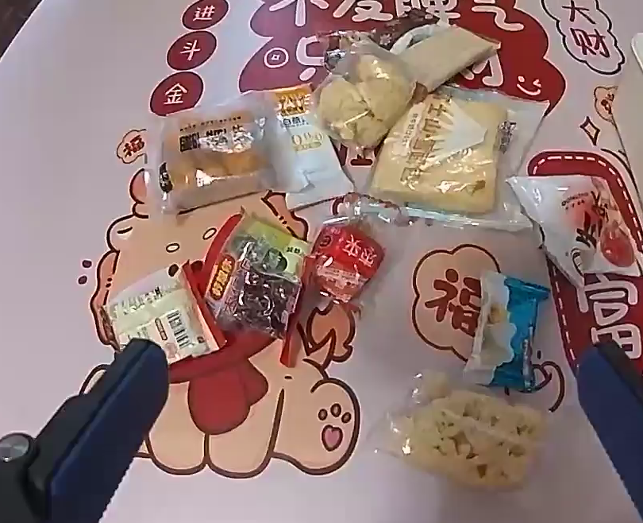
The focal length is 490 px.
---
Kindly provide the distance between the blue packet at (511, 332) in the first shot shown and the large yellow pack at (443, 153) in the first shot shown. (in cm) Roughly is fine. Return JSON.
{"value_cm": 14}
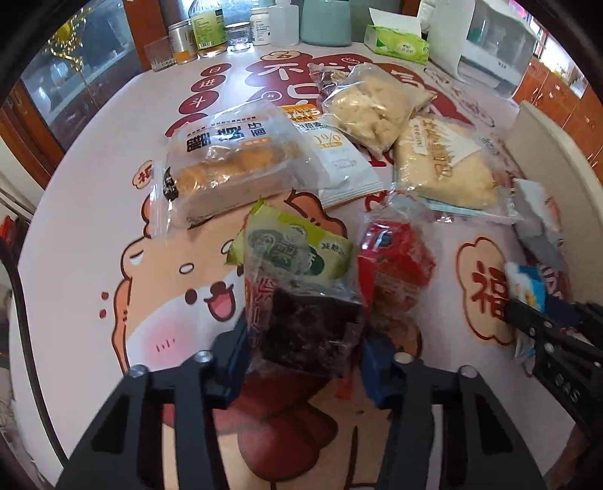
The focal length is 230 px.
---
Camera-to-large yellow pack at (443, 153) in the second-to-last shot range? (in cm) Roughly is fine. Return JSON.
{"value_cm": 35}
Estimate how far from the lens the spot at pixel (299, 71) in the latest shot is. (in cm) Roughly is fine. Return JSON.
{"value_cm": 27}
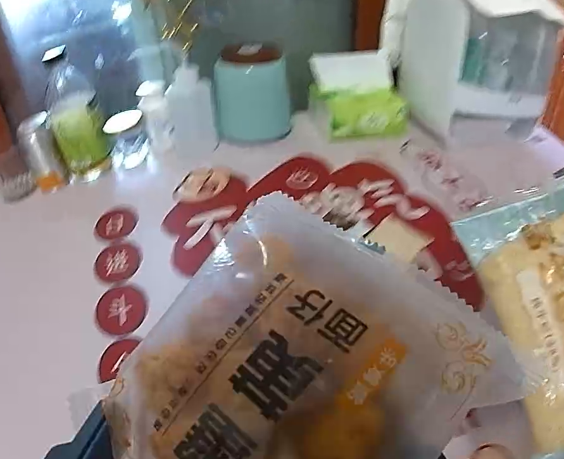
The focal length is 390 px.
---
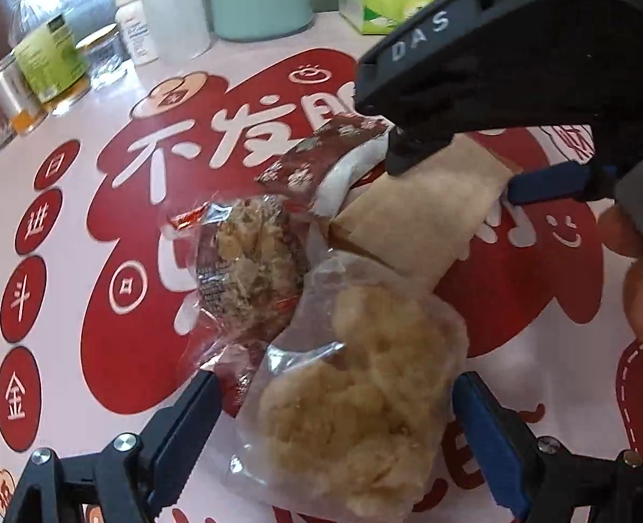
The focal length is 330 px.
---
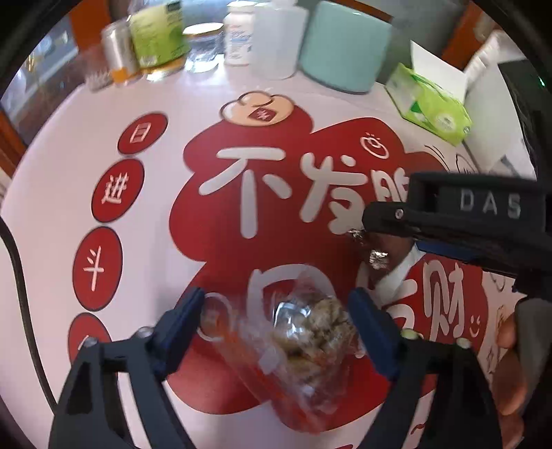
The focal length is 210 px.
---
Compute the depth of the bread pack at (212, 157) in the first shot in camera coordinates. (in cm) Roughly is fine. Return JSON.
{"value_cm": 36}
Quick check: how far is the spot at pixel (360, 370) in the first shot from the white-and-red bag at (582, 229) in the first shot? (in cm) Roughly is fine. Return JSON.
{"value_cm": 18}
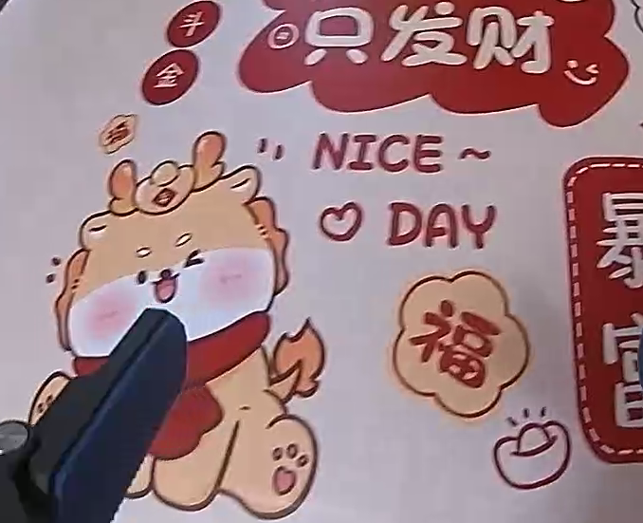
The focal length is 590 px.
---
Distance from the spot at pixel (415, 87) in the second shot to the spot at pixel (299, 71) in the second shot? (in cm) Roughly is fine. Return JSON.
{"value_cm": 17}
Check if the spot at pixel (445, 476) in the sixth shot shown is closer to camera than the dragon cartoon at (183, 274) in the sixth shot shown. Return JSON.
{"value": true}
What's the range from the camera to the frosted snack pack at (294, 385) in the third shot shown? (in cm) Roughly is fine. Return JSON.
{"value_cm": 8}
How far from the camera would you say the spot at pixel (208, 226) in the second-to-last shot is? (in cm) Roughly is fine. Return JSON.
{"value_cm": 12}
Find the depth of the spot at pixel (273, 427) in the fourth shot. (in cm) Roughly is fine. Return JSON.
{"value_cm": 9}
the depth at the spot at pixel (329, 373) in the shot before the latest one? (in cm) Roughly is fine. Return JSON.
{"value_cm": 10}
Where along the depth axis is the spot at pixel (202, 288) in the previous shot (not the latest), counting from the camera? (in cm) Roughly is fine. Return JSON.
{"value_cm": 11}
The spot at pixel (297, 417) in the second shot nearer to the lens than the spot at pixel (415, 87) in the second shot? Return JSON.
{"value": true}
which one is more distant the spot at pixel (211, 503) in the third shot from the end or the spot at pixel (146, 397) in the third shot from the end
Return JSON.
{"value": "spot at pixel (146, 397) in the third shot from the end"}
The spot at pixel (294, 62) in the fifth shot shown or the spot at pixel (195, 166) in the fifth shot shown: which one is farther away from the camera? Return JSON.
{"value": "spot at pixel (294, 62) in the fifth shot shown"}
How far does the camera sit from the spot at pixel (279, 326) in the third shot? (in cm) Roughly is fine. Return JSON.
{"value_cm": 9}
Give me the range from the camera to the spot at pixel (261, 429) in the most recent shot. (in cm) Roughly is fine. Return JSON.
{"value_cm": 34}
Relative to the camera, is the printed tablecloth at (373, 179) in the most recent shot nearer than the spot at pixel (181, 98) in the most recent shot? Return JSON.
{"value": true}
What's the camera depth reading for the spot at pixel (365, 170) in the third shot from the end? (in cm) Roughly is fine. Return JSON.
{"value_cm": 17}
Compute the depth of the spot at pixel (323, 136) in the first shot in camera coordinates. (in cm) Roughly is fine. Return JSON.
{"value_cm": 39}
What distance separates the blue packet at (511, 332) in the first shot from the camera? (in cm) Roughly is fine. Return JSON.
{"value_cm": 30}
